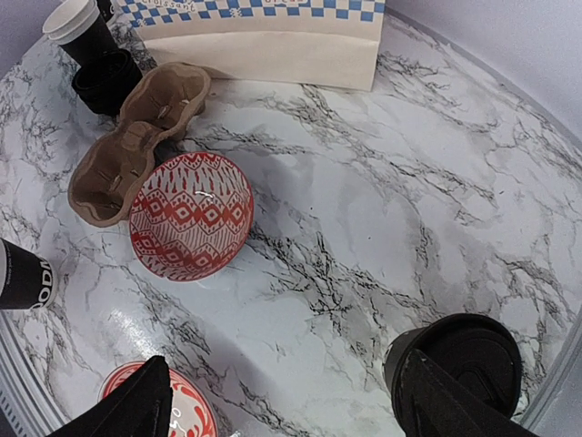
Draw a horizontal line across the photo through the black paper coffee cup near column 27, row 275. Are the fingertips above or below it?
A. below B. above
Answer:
A. below
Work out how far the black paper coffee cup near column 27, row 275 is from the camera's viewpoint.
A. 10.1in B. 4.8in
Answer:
A. 10.1in
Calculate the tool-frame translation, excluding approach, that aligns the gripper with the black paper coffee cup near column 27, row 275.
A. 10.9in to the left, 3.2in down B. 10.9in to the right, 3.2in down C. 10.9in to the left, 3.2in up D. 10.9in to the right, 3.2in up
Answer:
A. 10.9in to the left, 3.2in down
